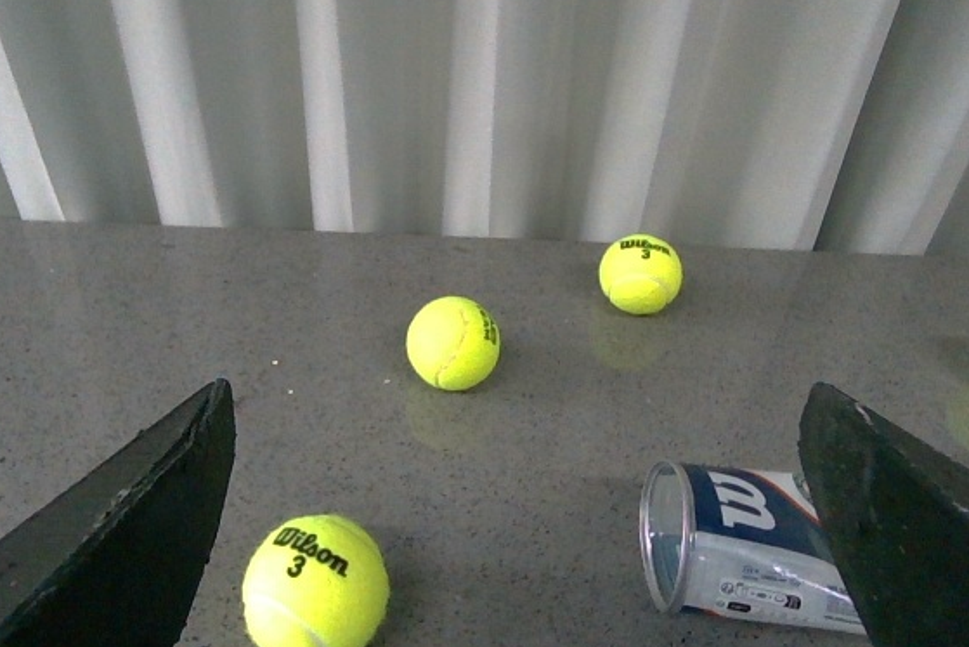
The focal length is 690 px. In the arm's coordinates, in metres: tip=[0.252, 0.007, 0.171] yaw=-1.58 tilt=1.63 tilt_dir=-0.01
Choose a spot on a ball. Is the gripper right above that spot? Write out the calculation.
Ball: pixel (316, 588)
Where the gripper would land: below the picture
Error right in the picture ≈ -0.062 m
Error up in the picture ≈ 0.130 m
Picture right, in the arm's axes = (cos(yaw), sin(yaw)) = (cos(-1.58), sin(-1.58)) = (-0.009, -1.000)
Picture up, in the arm's axes = (-sin(yaw), cos(yaw)) = (1.000, -0.009)
Move = error right · picture right + error up · picture up = -0.062 · (-0.009, -1.000) + 0.130 · (1.000, -0.009) = (0.131, 0.061) m
Goal = tip + move = (0.252, 0.007) + (0.131, 0.061) = (0.383, 0.068) m
Distance to move = √(0.131² + 0.061²) = 0.145 m
Lined up (within 0.02 m)? 0.145 ≥ 0.02, so no
